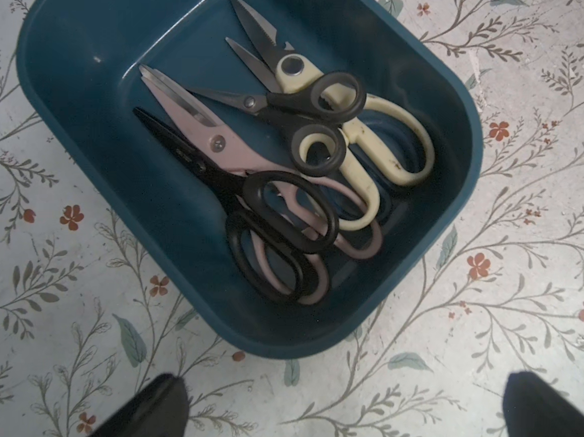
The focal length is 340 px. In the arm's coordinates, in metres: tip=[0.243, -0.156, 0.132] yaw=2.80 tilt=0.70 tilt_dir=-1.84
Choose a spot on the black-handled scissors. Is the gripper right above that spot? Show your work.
Black-handled scissors: pixel (299, 112)
Spot straight below the gripper: (352, 328)
Error right in the picture ≈ -0.031 m
Error up in the picture ≈ 0.123 m
Picture right, in the arm's axes = (cos(yaw), sin(yaw)) = (cos(2.80), sin(2.80)) = (-0.942, 0.335)
Picture up, in the arm's axes = (-sin(yaw), cos(yaw)) = (-0.335, -0.942)
Move = error right × picture right + error up × picture up = -0.031 × (-0.942, 0.335) + 0.123 × (-0.335, -0.942) = (-0.012, -0.126) m
Goal = tip + move = (0.243, -0.156) + (-0.012, -0.126) = (0.231, -0.282) m
Distance to move = √((-0.012)² + (-0.126)²) = 0.127 m
Lined up (within 0.02 m)? 0.127 ≥ 0.02, so no
